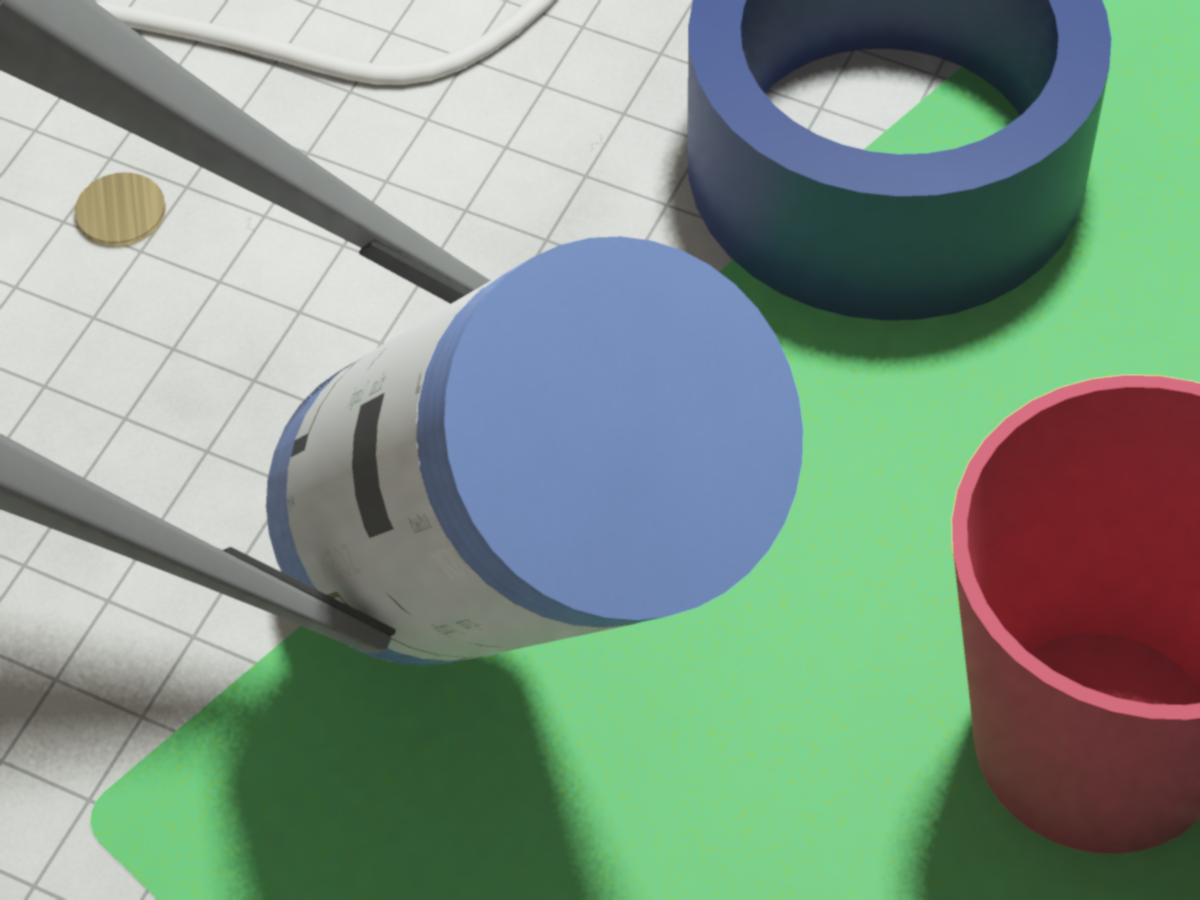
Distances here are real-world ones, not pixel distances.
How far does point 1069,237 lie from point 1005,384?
4.9 cm

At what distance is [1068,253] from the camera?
0.681 m

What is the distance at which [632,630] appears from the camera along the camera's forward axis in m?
0.624

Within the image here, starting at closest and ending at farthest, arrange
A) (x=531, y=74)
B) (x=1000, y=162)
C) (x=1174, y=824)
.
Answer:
(x=1174, y=824)
(x=1000, y=162)
(x=531, y=74)

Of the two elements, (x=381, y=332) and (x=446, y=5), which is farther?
(x=446, y=5)

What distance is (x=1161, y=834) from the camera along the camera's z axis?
22.96 inches

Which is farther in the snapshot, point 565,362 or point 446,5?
point 446,5

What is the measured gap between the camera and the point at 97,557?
638 millimetres

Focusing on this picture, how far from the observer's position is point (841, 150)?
2.096 feet

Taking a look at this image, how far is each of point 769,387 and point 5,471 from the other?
14.0 centimetres

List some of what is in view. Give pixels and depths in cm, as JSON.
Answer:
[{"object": "coin", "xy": [120, 209], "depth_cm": 69.3}]

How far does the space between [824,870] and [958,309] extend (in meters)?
0.153

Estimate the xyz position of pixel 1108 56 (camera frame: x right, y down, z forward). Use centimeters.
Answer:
(12.1, -9.4, 65.3)

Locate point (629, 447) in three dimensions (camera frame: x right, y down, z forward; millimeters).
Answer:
(5, 0, 466)

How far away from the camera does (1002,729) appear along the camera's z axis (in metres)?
0.560

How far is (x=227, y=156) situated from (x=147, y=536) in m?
0.076

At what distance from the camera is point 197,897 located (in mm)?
589

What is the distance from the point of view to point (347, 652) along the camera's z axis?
2.042 ft
